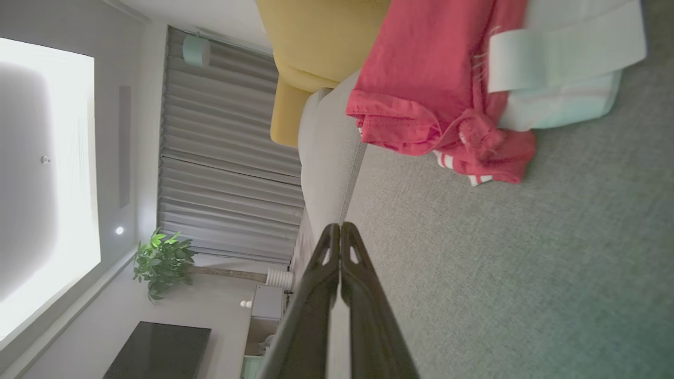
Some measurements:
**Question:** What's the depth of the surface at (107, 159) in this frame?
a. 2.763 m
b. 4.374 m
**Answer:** a

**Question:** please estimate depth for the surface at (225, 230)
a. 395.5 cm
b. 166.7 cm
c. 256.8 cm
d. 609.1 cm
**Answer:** a

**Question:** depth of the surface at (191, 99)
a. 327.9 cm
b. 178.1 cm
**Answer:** a

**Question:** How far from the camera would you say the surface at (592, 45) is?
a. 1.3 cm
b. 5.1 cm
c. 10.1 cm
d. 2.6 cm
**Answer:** c

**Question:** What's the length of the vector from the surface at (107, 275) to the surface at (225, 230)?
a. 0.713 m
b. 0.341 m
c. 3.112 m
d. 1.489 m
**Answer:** d

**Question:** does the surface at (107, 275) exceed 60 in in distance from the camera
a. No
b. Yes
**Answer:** b

